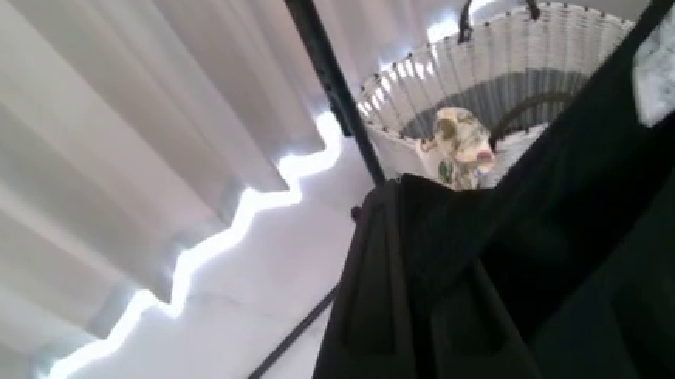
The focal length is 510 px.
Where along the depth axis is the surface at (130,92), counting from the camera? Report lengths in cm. 109.1 centimetres.
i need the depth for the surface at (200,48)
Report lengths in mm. 1140 millimetres.
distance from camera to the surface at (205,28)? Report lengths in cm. 112.7 centimetres.
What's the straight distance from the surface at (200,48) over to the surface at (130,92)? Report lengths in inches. 7.0 inches.
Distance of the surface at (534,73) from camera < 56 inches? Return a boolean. True
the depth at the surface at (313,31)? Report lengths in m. 0.701 metres.
